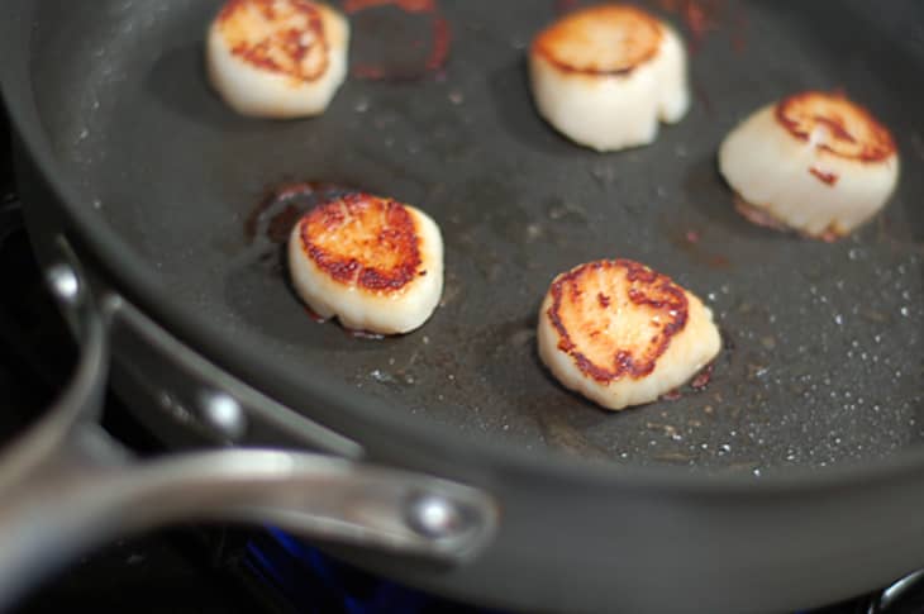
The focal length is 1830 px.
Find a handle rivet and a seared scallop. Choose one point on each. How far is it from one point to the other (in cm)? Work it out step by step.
Handle rivet: pixel (436, 517), depth ≈ 34.0 cm
Seared scallop: pixel (623, 333), depth ≈ 43.1 cm
Offset across the image ≈ 5.4 cm
Depth offset = 43.1 - 34.0 = 9.1 cm
Total distance = √(offset across the image² + depth offset²) = √(5.4² + 9.1²) = 10.6 cm
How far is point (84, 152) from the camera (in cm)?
46.2
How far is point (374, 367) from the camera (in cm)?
43.1
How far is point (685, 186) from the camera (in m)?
0.483
